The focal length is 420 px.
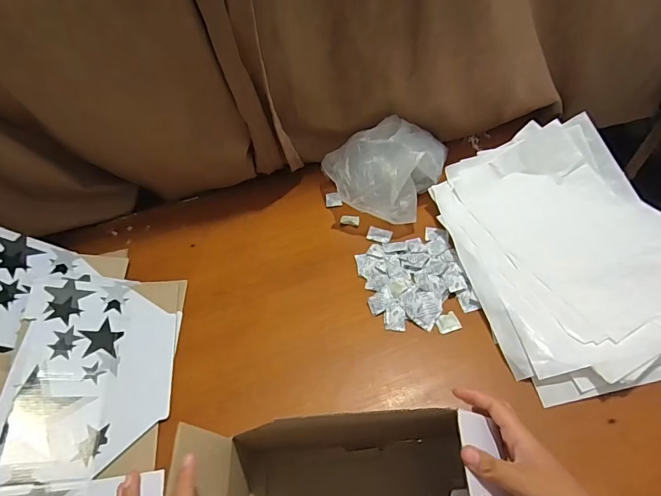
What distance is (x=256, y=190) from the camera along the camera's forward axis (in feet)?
2.66

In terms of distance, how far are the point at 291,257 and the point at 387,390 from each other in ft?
0.91

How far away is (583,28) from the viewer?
71.6 centimetres

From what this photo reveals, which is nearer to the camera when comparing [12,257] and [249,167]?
[12,257]

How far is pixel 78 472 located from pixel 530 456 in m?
0.51

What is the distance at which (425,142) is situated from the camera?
719 mm

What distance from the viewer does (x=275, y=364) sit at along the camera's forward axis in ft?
2.04

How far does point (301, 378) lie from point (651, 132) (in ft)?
3.33

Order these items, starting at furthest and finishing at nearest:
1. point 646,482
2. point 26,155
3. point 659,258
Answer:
point 26,155 > point 659,258 > point 646,482

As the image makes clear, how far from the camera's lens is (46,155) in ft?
2.23

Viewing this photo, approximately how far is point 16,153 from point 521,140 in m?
0.82

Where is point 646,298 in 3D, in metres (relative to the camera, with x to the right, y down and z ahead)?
(0.435, 0.069, 0.567)

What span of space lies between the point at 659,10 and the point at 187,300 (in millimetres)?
934

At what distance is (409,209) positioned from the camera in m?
0.69

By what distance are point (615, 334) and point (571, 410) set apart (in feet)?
0.38

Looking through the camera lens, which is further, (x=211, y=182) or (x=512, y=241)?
(x=211, y=182)

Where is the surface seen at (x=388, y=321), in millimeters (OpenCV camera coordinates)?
(87, 110, 623)

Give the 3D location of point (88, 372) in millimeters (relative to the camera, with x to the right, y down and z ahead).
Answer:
(-334, 171, 586)

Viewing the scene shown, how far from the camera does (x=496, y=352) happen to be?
1.909ft

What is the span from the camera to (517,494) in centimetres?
34.3

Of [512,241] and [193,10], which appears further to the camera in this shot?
[512,241]

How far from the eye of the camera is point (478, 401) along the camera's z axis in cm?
41.1

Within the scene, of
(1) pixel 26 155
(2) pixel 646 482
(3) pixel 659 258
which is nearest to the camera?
(2) pixel 646 482
